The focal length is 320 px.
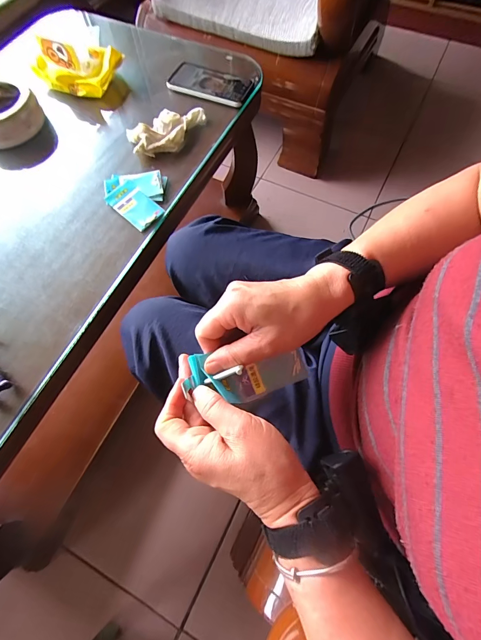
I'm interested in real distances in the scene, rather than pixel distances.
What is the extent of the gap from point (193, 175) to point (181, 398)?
0.445 meters

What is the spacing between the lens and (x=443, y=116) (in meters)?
1.308

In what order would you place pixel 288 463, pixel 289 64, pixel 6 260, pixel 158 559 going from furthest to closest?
pixel 289 64
pixel 158 559
pixel 6 260
pixel 288 463

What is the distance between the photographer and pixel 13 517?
0.684m

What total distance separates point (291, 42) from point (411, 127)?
0.706 metres

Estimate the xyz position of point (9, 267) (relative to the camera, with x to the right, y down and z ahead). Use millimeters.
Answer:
(-356, -81, 499)

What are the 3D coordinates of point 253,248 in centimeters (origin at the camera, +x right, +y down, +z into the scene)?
(1.8, -10.0, 45.3)

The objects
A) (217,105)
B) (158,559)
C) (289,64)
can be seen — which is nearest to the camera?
(217,105)

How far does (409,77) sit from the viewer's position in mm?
1318

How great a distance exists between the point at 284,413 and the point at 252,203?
79.3 centimetres

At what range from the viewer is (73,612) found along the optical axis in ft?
2.306

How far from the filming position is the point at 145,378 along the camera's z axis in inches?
16.16

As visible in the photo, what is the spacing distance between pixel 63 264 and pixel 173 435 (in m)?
0.379

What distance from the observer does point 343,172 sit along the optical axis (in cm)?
135.9

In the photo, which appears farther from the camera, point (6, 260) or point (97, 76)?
point (97, 76)

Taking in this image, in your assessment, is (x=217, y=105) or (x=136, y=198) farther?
(x=217, y=105)

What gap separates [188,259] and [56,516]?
0.686 m

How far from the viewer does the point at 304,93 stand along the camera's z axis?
96.9 cm

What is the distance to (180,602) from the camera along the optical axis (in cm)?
72.8

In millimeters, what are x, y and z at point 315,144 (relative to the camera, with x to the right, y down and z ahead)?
(247, -579, 1068)

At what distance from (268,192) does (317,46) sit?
407mm

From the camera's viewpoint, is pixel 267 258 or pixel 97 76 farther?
pixel 97 76

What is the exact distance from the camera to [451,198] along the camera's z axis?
0.305m
